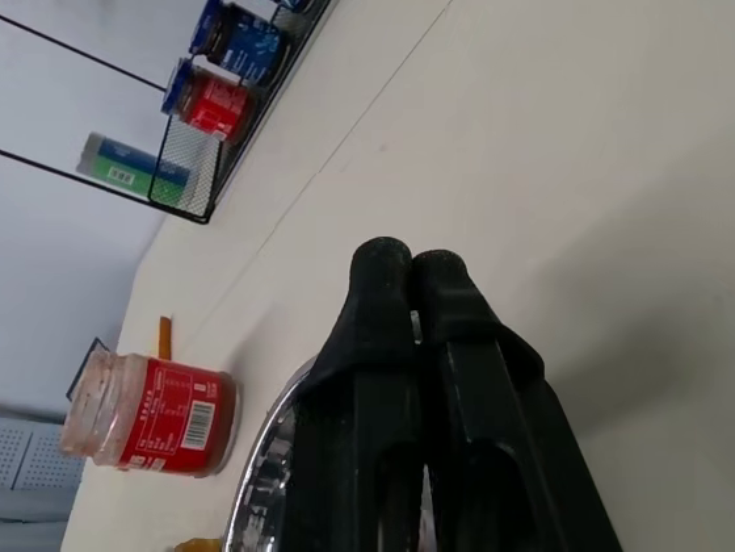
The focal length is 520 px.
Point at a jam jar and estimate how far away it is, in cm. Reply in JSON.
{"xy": [240, 42], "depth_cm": 45.5}
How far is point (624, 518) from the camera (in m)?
0.10
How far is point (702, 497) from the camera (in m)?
0.09
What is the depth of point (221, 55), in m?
0.46
